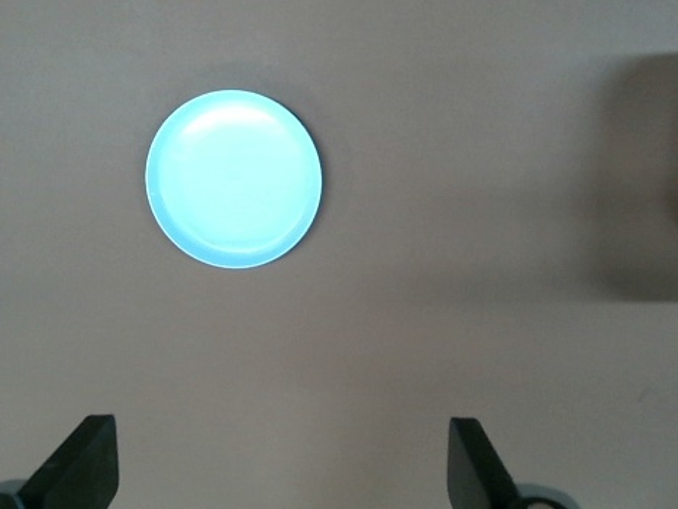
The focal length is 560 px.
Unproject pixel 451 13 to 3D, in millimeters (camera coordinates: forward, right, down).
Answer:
(554, 112, -240)

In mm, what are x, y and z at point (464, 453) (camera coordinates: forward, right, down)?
(135, 30, 47)

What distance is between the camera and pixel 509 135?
1.902 ft

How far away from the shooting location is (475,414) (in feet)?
2.128

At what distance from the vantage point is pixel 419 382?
64.1 cm

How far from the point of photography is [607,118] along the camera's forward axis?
0.575 metres

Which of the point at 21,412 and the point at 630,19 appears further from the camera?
the point at 21,412

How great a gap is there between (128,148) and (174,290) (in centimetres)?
16.3

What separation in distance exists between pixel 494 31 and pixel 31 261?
55.6 cm

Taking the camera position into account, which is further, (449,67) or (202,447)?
(202,447)

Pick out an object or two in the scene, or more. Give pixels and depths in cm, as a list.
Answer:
- light blue round plate (235, 177): 58.7 cm

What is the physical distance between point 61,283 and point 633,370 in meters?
0.646

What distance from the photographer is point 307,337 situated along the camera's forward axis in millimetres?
631

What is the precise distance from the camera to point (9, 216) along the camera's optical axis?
1.990 ft

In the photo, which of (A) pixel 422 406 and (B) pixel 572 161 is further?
(A) pixel 422 406

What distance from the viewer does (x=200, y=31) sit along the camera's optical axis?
561 millimetres

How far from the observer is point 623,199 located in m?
0.593

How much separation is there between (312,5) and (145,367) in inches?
17.22
